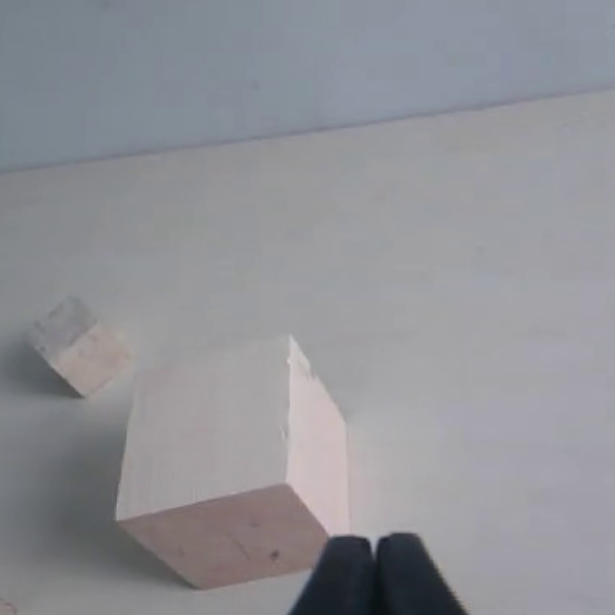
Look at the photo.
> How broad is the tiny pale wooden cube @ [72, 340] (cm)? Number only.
3.8
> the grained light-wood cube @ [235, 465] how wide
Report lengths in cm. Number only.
11.3
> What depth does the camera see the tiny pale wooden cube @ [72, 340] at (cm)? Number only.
49.4
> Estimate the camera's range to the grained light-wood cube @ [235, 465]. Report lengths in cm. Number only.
34.1
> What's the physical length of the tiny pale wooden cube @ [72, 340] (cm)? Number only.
5.5
